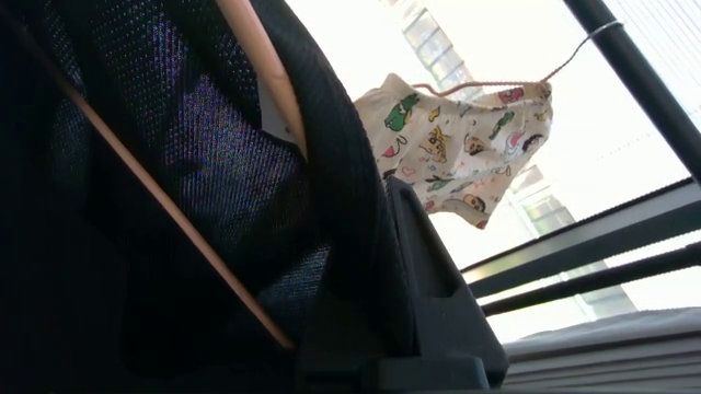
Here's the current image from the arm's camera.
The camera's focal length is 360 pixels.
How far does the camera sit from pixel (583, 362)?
93.3 cm

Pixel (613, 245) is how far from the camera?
91.9 cm

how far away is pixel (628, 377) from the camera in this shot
86.8 cm

